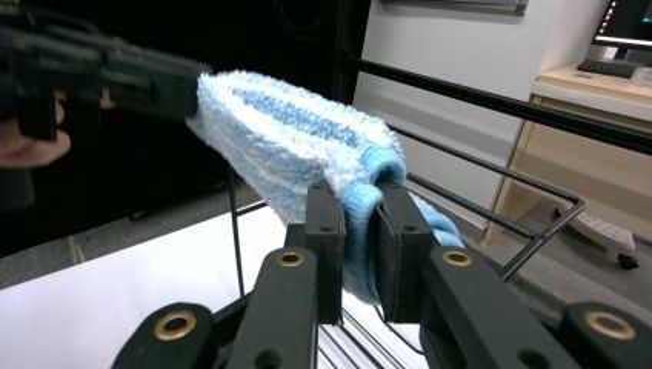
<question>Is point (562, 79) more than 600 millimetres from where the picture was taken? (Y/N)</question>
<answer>Y</answer>
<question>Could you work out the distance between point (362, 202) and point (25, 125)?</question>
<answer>approx 22.0 centimetres</answer>
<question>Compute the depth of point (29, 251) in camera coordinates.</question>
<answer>Roughly 131.0 centimetres from the viewpoint.</answer>
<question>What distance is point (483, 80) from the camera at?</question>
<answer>Approximately 124.7 centimetres.</answer>
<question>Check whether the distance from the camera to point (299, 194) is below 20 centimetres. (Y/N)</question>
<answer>Y</answer>
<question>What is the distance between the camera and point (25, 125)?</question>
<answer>The depth is 19.8 centimetres.</answer>
